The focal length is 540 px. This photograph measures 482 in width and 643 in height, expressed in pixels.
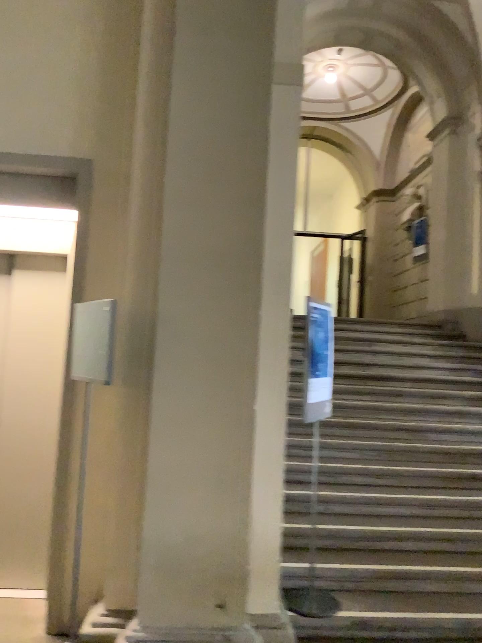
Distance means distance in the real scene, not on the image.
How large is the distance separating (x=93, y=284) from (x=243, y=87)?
138cm

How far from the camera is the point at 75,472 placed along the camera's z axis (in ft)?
8.98

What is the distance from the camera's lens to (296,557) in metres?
3.44

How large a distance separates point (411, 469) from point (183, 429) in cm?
265

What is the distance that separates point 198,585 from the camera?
262 cm

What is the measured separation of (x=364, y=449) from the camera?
189 inches

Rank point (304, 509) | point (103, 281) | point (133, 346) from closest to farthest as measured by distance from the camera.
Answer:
1. point (133, 346)
2. point (103, 281)
3. point (304, 509)

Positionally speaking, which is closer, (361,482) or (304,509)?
(304,509)

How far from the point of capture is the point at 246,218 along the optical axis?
2.77 metres

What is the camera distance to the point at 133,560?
107 inches

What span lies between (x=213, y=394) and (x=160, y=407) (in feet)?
0.89

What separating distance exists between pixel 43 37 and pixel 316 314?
92.1 inches

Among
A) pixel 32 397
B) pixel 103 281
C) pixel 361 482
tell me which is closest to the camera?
pixel 103 281

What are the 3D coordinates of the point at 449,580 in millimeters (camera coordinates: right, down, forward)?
(1333, 1691, 3408)

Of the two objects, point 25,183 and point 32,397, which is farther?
point 32,397

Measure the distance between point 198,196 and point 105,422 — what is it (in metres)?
1.36

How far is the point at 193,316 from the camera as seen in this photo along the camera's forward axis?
107 inches

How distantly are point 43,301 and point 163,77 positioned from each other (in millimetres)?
1653

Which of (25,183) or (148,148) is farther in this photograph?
(25,183)

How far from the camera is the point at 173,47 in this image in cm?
286

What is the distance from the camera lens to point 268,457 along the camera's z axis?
279cm

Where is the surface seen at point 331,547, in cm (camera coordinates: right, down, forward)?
(61, 155, 357)

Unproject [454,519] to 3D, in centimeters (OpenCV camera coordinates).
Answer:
(160, 153, 399)
